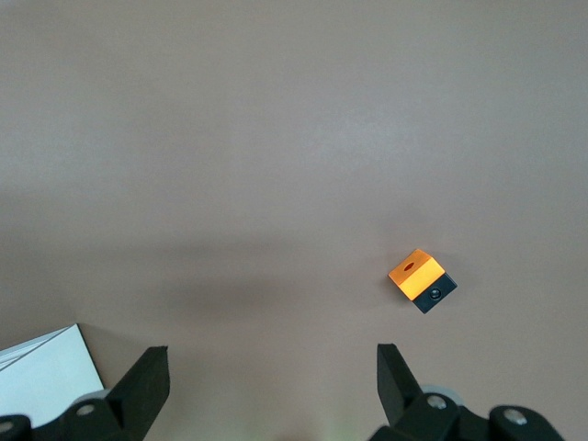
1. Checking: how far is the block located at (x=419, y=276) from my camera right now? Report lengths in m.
0.568
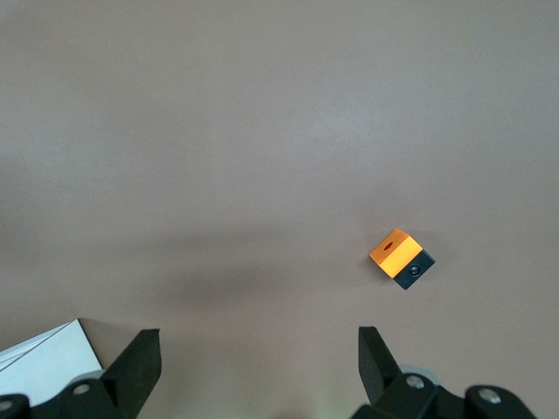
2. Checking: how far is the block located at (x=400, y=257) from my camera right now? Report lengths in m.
0.565
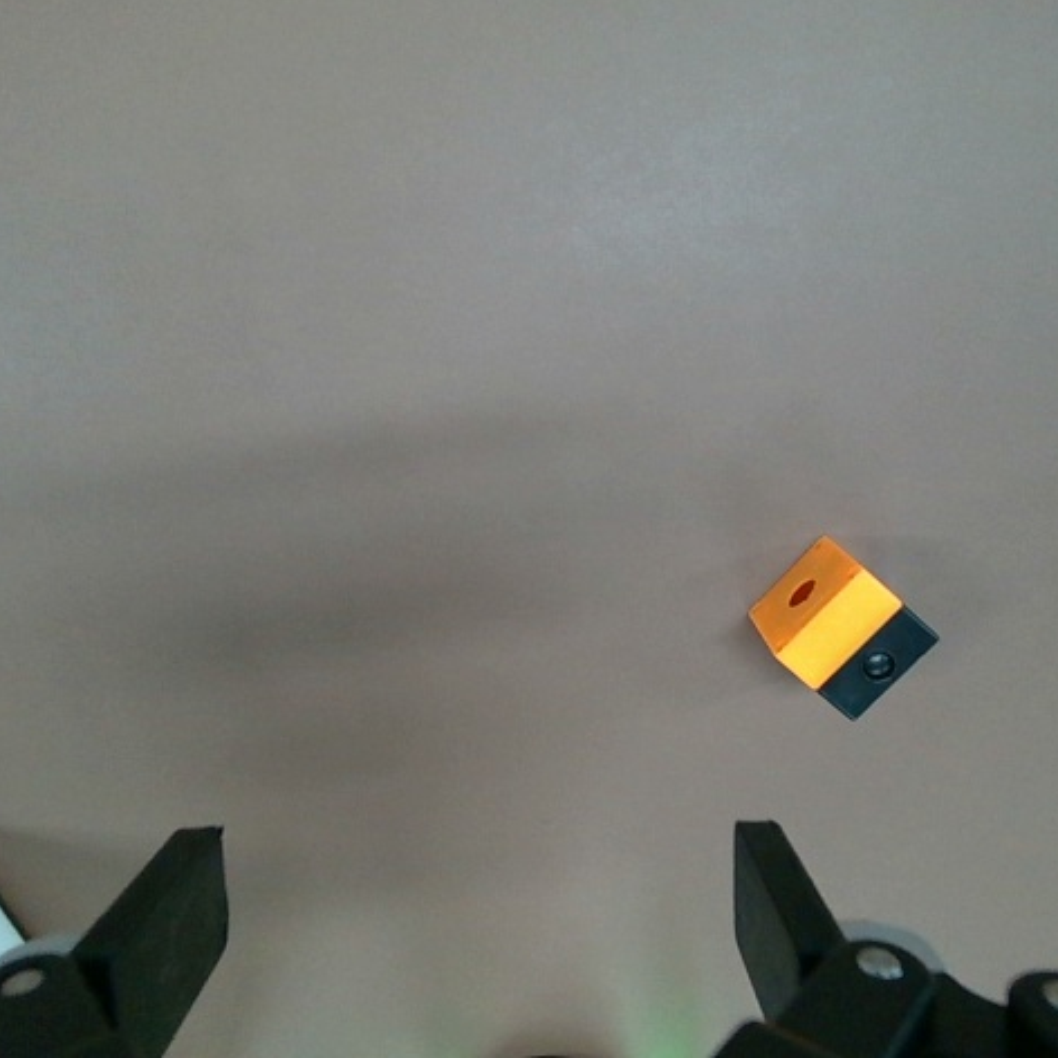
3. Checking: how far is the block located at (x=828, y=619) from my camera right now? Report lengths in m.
0.497
